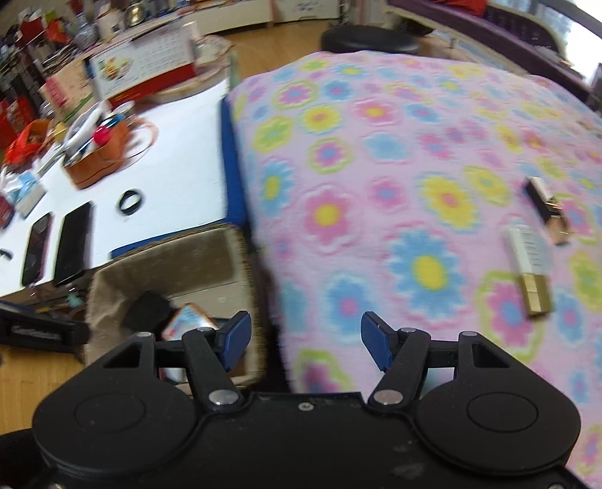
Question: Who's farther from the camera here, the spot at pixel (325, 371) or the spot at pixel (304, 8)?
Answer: spot at pixel (304, 8)

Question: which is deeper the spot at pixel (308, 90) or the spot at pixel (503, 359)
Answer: spot at pixel (308, 90)

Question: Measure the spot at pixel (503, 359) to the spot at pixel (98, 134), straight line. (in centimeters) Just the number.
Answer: 59.5

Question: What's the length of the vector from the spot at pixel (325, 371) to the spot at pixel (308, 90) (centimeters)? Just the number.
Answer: 36.9

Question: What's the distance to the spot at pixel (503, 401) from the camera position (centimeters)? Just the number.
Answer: 4.6

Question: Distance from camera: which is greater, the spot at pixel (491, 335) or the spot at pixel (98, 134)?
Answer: spot at pixel (98, 134)

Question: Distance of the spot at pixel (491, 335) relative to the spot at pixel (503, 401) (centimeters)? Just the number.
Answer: 16.1

